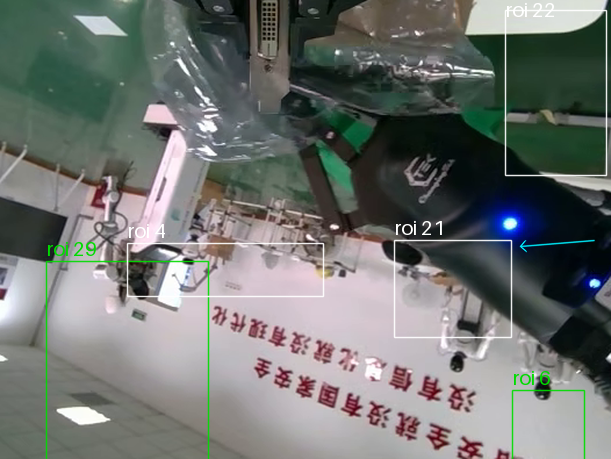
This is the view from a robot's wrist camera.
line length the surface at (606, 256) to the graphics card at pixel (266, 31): 0.5 ft
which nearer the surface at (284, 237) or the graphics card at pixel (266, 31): the graphics card at pixel (266, 31)
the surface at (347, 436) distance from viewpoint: 18.4 ft
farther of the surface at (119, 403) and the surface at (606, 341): the surface at (119, 403)
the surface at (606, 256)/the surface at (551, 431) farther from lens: the surface at (551, 431)
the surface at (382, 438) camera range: 18.0 ft
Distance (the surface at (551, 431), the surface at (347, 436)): 7.3 ft
